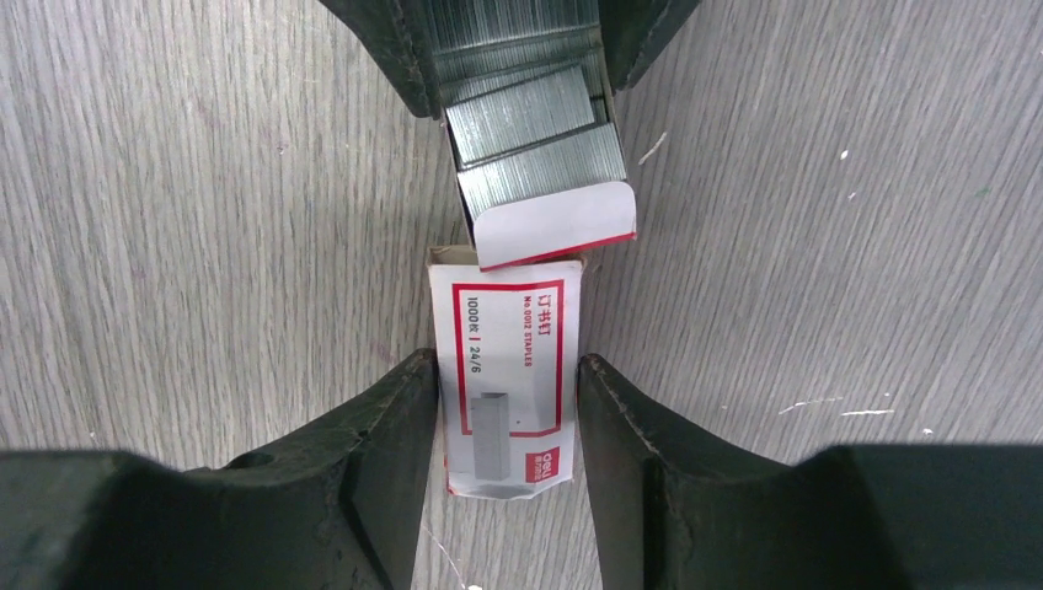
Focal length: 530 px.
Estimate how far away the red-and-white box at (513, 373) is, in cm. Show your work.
Physical size: about 3.5 cm
Edges: (439, 370), (574, 376)
Size in the image = sqrt((574 - 439)^2 + (376 - 370)^2) = 135 px
Distance = focal length * physical size / size in the image = 530 * 3.5 / 135 = 13.7 cm
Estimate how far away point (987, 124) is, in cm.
13.6
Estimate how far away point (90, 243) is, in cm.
13.1
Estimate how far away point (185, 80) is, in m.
0.119
